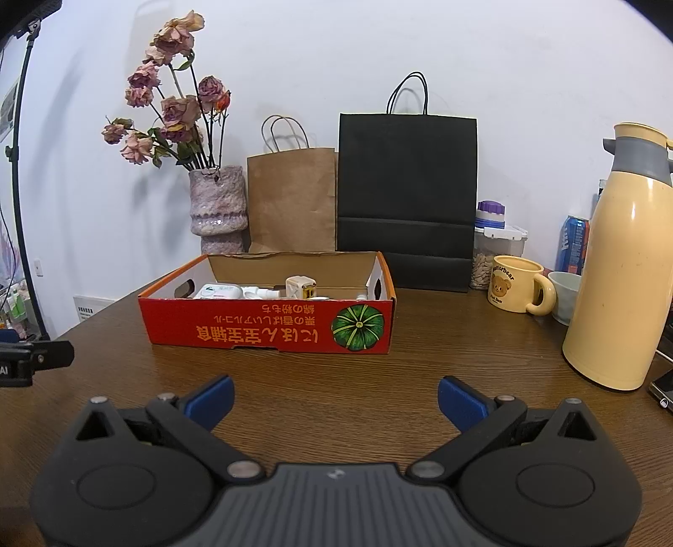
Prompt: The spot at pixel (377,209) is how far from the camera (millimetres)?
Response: 543 millimetres

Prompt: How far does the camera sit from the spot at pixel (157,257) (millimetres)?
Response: 824 millimetres

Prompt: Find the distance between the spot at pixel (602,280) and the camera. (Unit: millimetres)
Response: 257 millimetres

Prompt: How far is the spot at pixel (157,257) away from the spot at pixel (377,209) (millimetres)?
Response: 677 millimetres

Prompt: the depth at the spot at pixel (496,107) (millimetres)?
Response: 505 millimetres

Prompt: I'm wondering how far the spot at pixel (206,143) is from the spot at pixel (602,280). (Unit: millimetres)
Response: 772 millimetres

